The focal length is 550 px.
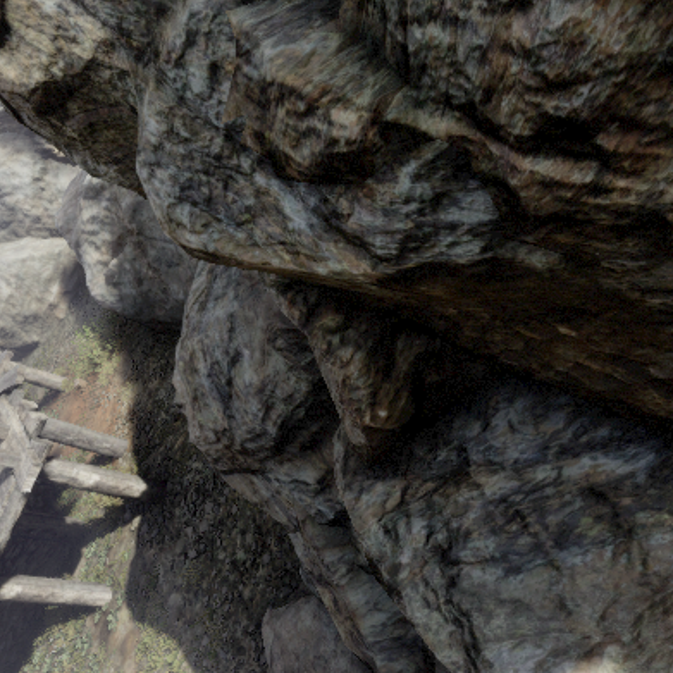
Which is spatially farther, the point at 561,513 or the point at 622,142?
the point at 561,513

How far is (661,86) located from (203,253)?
1772 millimetres

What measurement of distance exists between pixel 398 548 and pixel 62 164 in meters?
18.5

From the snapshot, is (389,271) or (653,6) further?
(389,271)

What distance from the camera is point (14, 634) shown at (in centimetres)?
1239

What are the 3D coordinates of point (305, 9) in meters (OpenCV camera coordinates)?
(-0.07, -0.92, 1.62)

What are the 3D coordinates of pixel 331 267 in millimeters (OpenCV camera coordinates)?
(-5, -219, 1812)

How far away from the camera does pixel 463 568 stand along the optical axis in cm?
286

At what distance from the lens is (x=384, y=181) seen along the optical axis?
1532 millimetres

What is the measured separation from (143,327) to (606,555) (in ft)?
45.0

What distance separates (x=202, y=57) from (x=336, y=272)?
77 centimetres

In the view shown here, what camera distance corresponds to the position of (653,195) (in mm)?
1103

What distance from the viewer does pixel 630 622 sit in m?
2.31

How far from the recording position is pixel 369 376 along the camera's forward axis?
307cm

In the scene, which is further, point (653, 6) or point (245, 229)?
point (245, 229)

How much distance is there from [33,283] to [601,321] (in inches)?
771

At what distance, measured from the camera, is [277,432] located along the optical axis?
5585mm

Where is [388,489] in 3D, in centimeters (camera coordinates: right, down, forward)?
(34, 97, 340)

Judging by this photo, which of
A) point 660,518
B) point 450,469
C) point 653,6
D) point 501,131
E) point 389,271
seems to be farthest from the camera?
point 450,469

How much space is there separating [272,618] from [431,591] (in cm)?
492

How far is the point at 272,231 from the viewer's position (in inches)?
76.0

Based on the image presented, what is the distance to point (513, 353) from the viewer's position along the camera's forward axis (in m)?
2.63

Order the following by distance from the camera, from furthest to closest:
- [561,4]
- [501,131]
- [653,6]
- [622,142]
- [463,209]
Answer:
[463,209] > [501,131] > [622,142] > [561,4] > [653,6]
